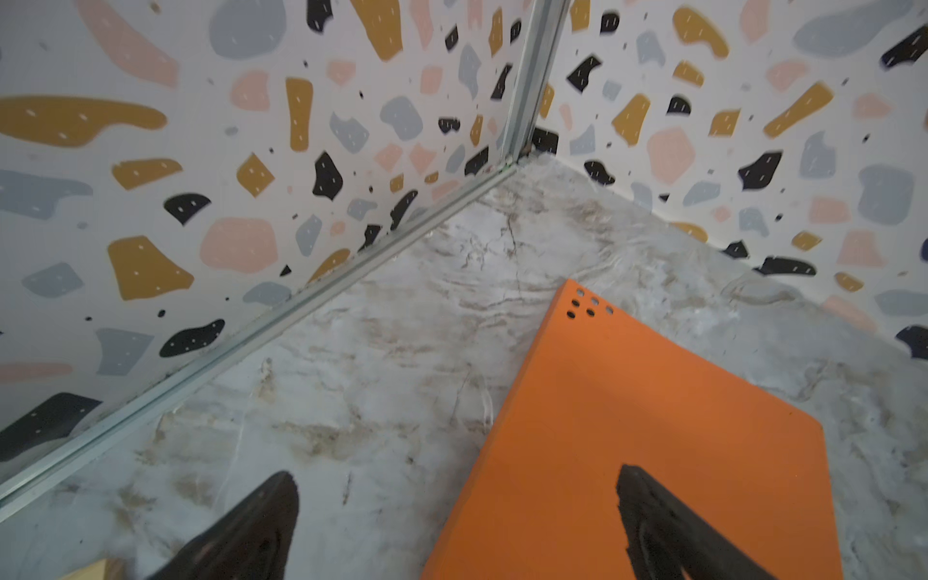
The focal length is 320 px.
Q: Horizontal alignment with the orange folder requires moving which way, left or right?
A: I'm going with right.
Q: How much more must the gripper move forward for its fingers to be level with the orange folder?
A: The orange folder: 133 mm.
